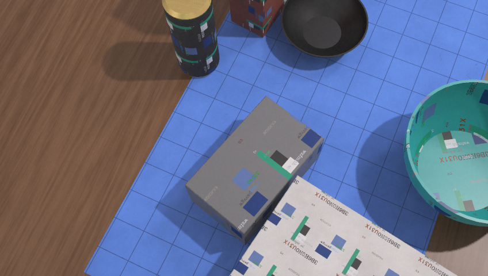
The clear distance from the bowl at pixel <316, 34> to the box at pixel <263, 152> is 8.7 cm.
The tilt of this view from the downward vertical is 22 deg.
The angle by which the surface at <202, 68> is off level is 90 deg.
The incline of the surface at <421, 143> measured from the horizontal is 53 deg.
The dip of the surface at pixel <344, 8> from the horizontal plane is 42 deg.
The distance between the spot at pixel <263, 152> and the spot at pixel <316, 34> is 20.6 cm.
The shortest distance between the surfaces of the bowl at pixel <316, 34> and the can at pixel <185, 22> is 8.2 cm.
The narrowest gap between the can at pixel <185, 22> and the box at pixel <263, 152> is 9.0 cm.
